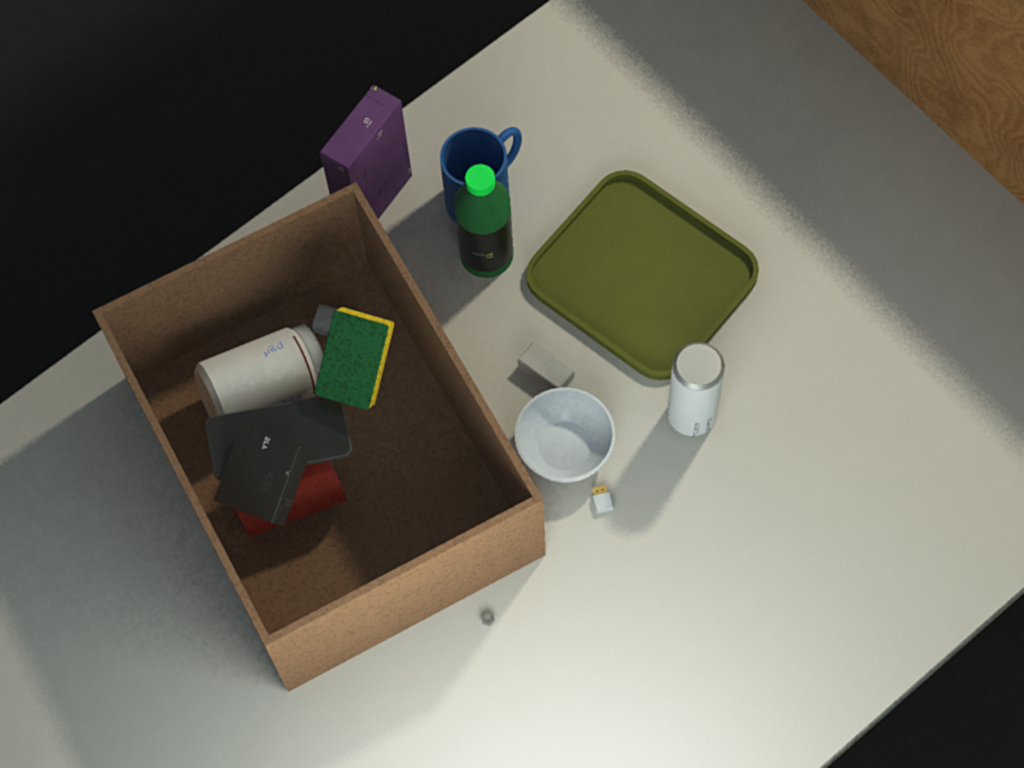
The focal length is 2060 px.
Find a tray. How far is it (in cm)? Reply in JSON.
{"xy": [641, 273], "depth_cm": 226.6}
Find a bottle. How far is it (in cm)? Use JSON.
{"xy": [484, 223], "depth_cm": 215.7}
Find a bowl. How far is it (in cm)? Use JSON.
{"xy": [564, 434], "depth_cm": 219.3}
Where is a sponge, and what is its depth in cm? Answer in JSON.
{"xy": [354, 358], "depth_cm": 207.6}
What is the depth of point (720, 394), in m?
2.131
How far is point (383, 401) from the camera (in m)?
2.215
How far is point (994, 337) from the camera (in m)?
2.227
